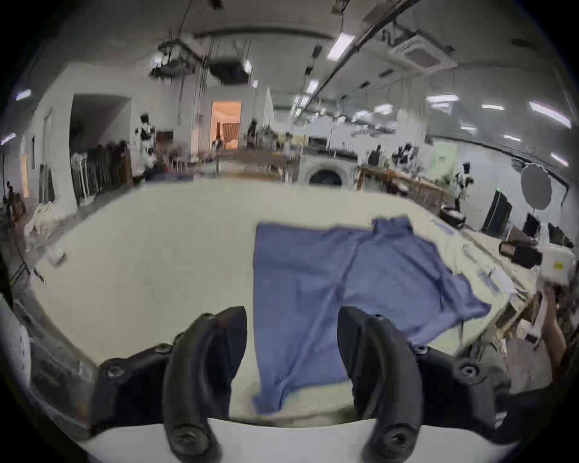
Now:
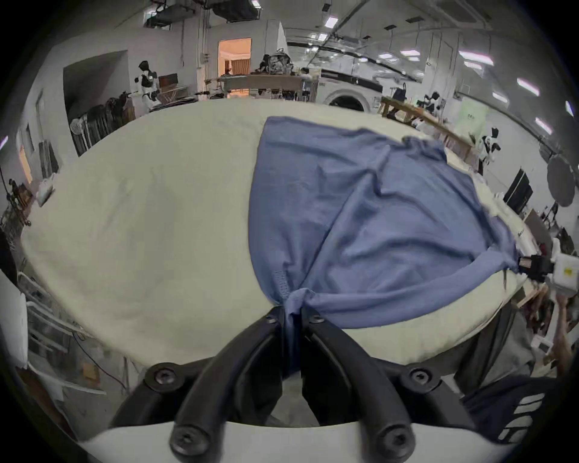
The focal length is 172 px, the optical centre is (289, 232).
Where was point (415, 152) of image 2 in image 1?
[381, 236]
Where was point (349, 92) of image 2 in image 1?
[328, 165]
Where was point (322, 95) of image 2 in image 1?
[303, 171]
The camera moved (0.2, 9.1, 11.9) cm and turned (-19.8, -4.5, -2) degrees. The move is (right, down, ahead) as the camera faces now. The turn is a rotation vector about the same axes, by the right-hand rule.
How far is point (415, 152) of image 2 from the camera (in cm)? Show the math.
Same point in image 1: (381, 236)
Lens distortion: too large to triangulate
Estimated depth ≈ 37.7 cm
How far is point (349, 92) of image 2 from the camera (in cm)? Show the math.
Same point in image 1: (328, 165)
Lens distortion: too large to triangulate
Estimated depth ≈ 109.8 cm
